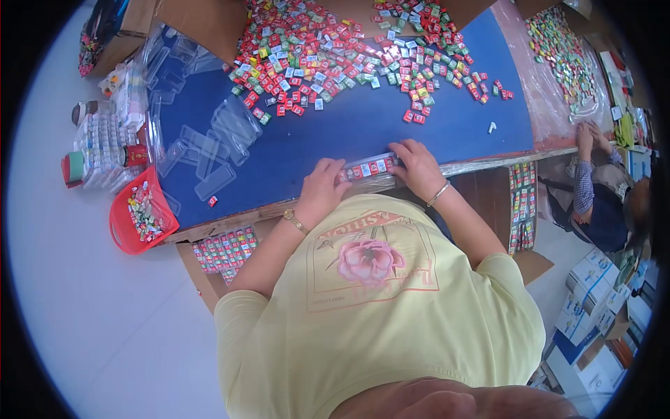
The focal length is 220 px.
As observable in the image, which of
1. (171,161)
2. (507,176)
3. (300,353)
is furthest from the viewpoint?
(171,161)

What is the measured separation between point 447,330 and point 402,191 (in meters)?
0.338

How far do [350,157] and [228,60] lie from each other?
0.370 meters

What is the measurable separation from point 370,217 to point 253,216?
0.288 m

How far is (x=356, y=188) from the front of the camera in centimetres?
45.1

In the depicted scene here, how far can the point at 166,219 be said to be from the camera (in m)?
0.522

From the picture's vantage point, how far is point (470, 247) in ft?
1.084

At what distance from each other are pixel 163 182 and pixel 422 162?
2.281 ft

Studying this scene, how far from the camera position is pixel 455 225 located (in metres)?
0.340

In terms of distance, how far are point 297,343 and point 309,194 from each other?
26.2cm

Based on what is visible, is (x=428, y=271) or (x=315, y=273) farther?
(x=315, y=273)

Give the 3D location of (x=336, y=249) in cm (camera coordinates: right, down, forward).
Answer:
(0.0, 4.5, 26.3)

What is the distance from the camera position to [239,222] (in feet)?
1.608

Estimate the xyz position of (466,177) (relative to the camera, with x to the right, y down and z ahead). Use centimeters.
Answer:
(44.2, -11.8, 63.1)

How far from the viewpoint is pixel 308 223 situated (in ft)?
1.233

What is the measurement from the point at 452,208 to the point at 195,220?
64.1cm

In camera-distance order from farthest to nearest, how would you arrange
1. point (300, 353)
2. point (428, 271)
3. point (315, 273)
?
point (315, 273) → point (428, 271) → point (300, 353)

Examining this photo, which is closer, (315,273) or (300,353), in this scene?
(300,353)

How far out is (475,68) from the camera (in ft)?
1.176

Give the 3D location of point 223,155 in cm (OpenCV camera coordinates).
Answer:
(-28.0, -14.0, 46.6)

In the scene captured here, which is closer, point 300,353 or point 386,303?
point 300,353

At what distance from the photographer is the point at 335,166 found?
424 millimetres

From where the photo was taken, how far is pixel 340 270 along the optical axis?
0.240 meters
